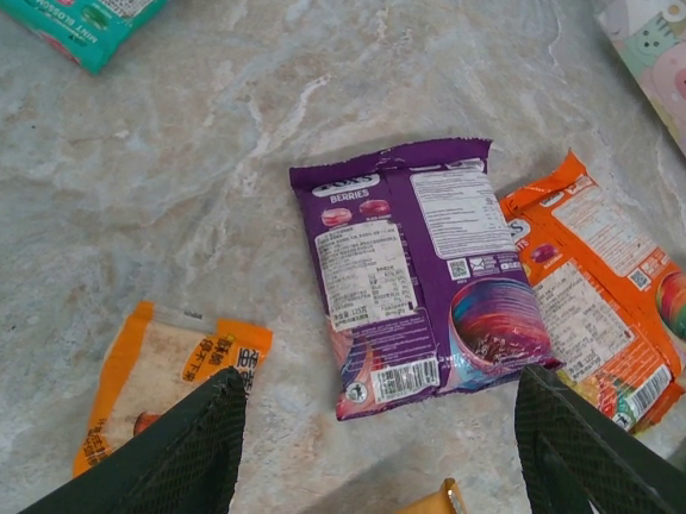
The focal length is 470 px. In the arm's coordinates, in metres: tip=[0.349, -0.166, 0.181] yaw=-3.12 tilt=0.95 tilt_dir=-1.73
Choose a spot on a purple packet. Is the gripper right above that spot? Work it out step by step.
Purple packet: pixel (412, 276)
Spot straight below the gripper: (302, 432)
Error right in the picture ≈ 0.054 m
Error up in the picture ≈ 0.080 m
Picture right, in the arm's axes = (cos(yaw), sin(yaw)) = (cos(-3.12), sin(-3.12)) = (-1.000, -0.022)
Picture up, in the arm's axes = (-sin(yaw), cos(yaw)) = (0.022, -1.000)
Move = error right × picture right + error up × picture up = 0.054 × (-1.000, -0.022) + 0.080 × (0.022, -1.000) = (-0.052, -0.081) m
Goal = tip + move = (0.349, -0.166) + (-0.052, -0.081) = (0.297, -0.247) m
Length of the move = √((-0.052)² + (-0.081)²) = 0.096 m
Lined up (within 0.02 m)? 0.096 ≥ 0.02, so no
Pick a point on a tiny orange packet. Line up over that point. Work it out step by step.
Tiny orange packet: pixel (162, 377)
Spot straight below the gripper: (302, 432)
Error right in the picture ≈ -0.073 m
Error up in the picture ≈ 0.024 m
Picture right, in the arm's axes = (cos(yaw), sin(yaw)) = (cos(-3.12), sin(-3.12)) = (-1.000, -0.022)
Picture up, in the arm's axes = (-sin(yaw), cos(yaw)) = (0.022, -1.000)
Move = error right × picture right + error up × picture up = -0.073 × (-1.000, -0.022) + 0.024 × (0.022, -1.000) = (0.074, -0.022) m
Goal = tip + move = (0.349, -0.166) + (0.074, -0.022) = (0.423, -0.188) m
Length of the move = √(0.074² + (-0.022)²) = 0.077 m
Lined up already (within 0.02 m)? 0.077 ≥ 0.02, so no
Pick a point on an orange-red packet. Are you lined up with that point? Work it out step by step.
Orange-red packet: pixel (603, 288)
Spot straight below the gripper: (302, 432)
Error right in the picture ≈ 0.179 m
Error up in the picture ≈ 0.082 m
Picture right, in the arm's axes = (cos(yaw), sin(yaw)) = (cos(-3.12), sin(-3.12)) = (-1.000, -0.022)
Picture up, in the arm's axes = (-sin(yaw), cos(yaw)) = (0.022, -1.000)
Move = error right × picture right + error up × picture up = 0.179 × (-1.000, -0.022) + 0.082 × (0.022, -1.000) = (-0.177, -0.086) m
Goal = tip + move = (0.349, -0.166) + (-0.177, -0.086) = (0.172, -0.252) m
Length of the move = √((-0.177)² + (-0.086)²) = 0.197 m
Lined up (within 0.02 m)? 0.197 ≥ 0.02, so no
